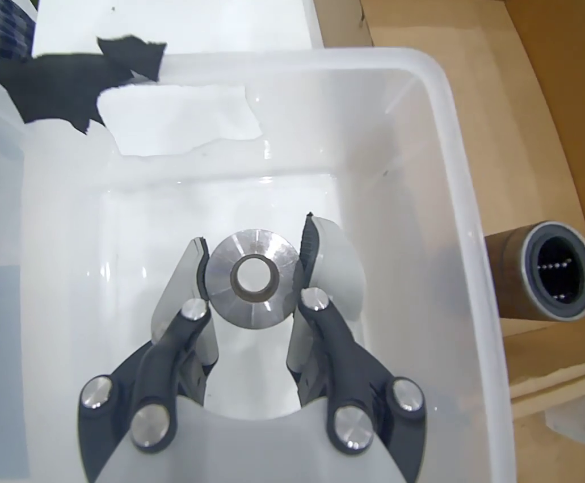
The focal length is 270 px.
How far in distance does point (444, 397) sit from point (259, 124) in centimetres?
15.2

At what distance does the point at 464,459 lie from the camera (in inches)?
4.25

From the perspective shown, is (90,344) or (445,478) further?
(90,344)

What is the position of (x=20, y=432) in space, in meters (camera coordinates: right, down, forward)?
(-0.171, 0.122, 0.141)

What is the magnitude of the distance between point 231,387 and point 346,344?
127 mm

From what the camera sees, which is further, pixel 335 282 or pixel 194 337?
pixel 335 282

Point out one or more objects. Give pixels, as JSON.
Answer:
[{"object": "clear plastic bin", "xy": [449, 138]}, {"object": "shiny metal bushing", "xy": [251, 281]}]

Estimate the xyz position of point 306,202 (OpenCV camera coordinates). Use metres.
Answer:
(0.007, -0.027, 0.198)

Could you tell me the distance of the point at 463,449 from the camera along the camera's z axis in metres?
0.11

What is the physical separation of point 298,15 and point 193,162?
172 millimetres

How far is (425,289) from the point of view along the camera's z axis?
0.418ft

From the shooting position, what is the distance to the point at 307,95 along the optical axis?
0.401 feet

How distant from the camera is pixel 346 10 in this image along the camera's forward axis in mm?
171

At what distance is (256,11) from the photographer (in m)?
0.22

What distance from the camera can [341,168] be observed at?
7.76 inches

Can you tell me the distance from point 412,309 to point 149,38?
272mm

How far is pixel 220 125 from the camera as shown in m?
0.13
